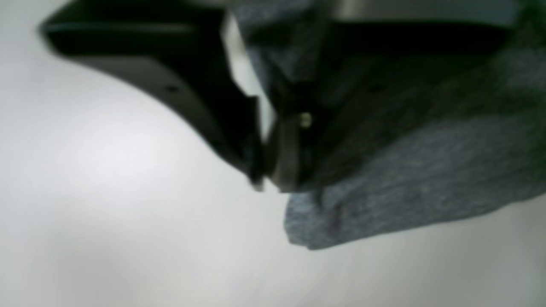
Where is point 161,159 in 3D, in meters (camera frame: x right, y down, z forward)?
(-0.054, 0.003, 0.112)

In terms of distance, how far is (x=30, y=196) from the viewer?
0.112m

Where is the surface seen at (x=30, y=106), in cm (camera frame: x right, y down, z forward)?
(-12.1, -2.4, 11.3)

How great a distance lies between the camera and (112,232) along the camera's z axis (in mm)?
112

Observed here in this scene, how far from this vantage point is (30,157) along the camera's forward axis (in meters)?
0.113

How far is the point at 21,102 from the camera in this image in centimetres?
11.4

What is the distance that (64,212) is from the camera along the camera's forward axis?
0.112 meters

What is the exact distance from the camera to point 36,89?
0.373 ft

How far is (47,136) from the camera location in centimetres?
11.3

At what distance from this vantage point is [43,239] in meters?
0.112

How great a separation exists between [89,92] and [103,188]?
47 millimetres

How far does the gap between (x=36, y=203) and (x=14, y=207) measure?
15 millimetres

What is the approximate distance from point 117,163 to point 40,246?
5.8cm

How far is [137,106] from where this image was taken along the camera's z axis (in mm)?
113

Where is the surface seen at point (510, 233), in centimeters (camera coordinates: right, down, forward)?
(11.1, 3.7, 10.6)

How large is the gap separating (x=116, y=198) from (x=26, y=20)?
106 mm

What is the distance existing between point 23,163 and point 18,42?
0.210 feet
